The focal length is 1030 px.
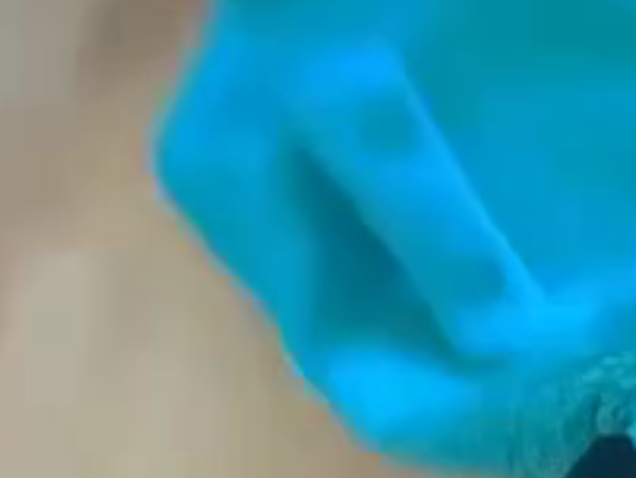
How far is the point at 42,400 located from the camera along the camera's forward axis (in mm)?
317

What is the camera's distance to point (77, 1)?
37.4cm

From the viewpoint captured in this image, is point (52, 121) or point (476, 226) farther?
point (52, 121)

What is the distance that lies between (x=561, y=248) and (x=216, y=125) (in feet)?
0.368

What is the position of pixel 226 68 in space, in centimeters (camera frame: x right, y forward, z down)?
(-2.5, 32.3, -5.0)

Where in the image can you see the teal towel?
(634, 403)

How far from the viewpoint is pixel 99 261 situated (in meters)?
0.328

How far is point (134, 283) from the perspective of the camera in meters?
0.320

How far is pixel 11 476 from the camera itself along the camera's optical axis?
0.311 metres

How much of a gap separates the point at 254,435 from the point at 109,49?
5.71 inches

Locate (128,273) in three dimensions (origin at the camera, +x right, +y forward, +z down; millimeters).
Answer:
(-54, 322, 11)

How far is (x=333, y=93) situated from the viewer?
0.295 metres

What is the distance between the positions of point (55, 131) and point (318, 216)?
10.9cm

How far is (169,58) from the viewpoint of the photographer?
0.349 meters

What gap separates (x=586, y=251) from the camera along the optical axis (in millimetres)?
256

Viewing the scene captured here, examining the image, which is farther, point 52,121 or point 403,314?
point 52,121

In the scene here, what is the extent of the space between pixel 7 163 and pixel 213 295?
0.303 feet
